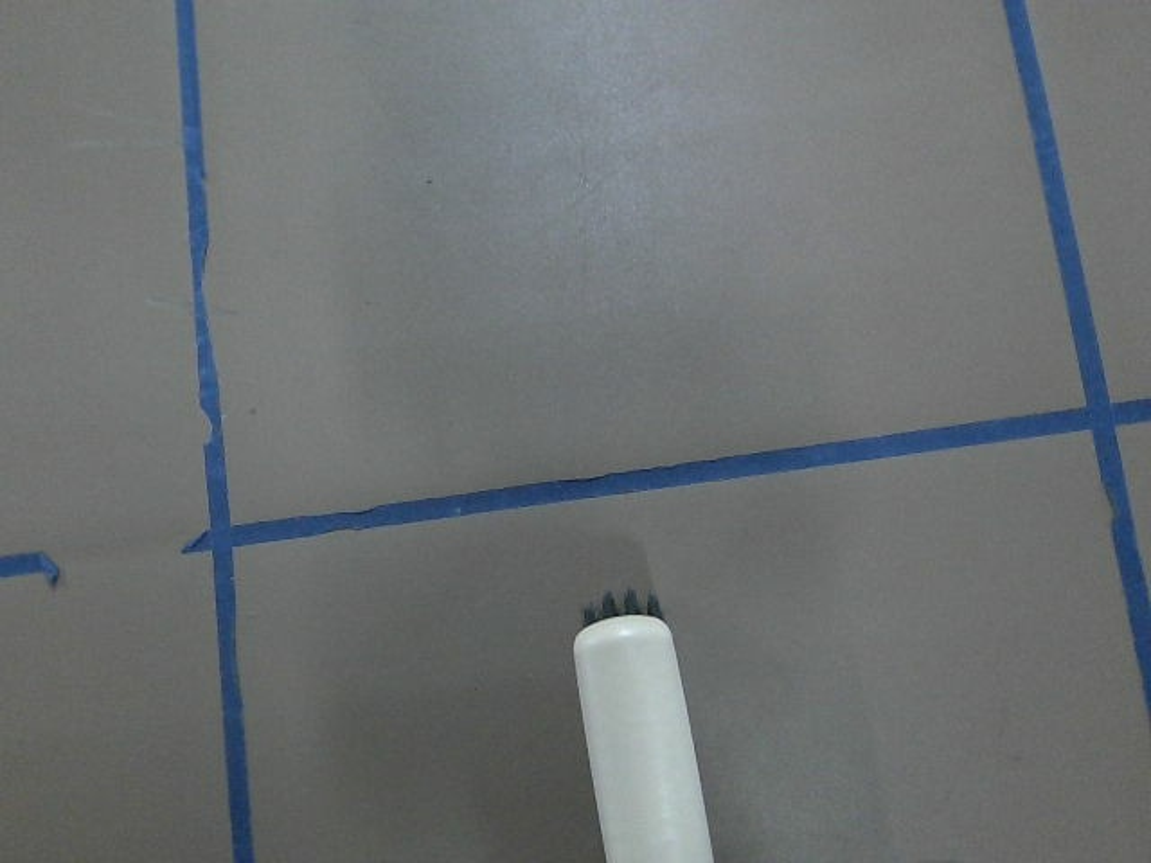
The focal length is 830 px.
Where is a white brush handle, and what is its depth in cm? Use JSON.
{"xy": [641, 750], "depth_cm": 31.1}
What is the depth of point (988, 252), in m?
0.377
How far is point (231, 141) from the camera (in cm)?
41.1
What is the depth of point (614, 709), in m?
0.313
